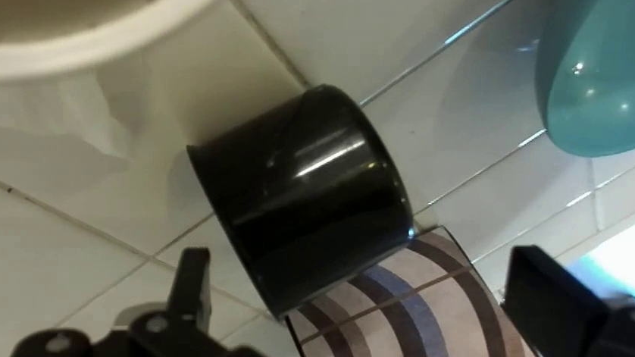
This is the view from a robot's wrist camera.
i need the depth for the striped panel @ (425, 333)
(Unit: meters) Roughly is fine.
Looks like 0.32 meters.
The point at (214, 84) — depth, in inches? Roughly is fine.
Somewhere near 8 inches.
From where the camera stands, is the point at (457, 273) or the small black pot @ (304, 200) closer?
The small black pot @ (304, 200) is closer to the camera.
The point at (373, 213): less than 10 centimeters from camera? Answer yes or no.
no
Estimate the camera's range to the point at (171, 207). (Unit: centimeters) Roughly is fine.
Somewhere near 25 centimeters.
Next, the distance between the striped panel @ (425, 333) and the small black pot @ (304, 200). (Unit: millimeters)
Estimated: 170 millimeters.
